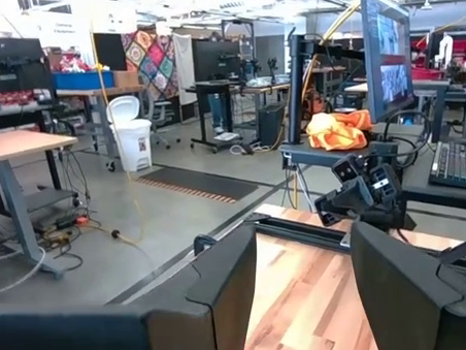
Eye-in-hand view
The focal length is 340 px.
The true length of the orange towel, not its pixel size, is 24 cm.
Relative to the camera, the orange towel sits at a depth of 121 cm.
